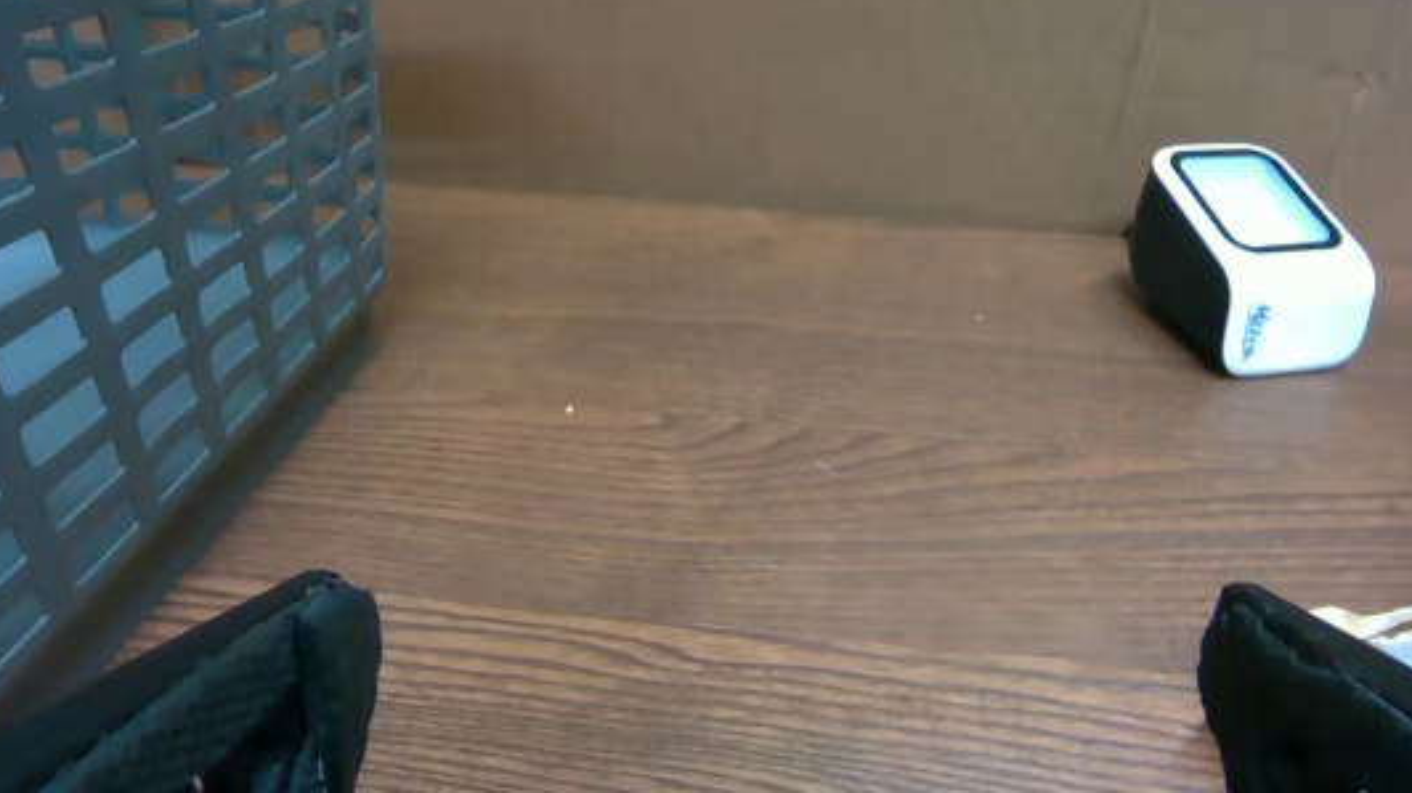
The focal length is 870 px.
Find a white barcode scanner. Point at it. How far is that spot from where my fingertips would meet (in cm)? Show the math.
Where the fingertips would meet: at (771, 623), depth ≈ 9.5 cm
White barcode scanner: at (1256, 258), depth ≈ 43.6 cm
Ahead = object depth - fingertip depth = 43.6 - 9.5 = 34.1 cm
Right of the fingertips ≈ 24.3 cm
Down from the fingertips ≈ -6.4 cm
Straight-line distance = sqrt(ahead^2 + right^2 + down^2) = sqrt(34.1^2 + 24.3^2 + (-6.4)^2) = 42.4 cm
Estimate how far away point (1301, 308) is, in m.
0.439
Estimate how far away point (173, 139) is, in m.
0.255
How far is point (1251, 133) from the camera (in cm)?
56.9
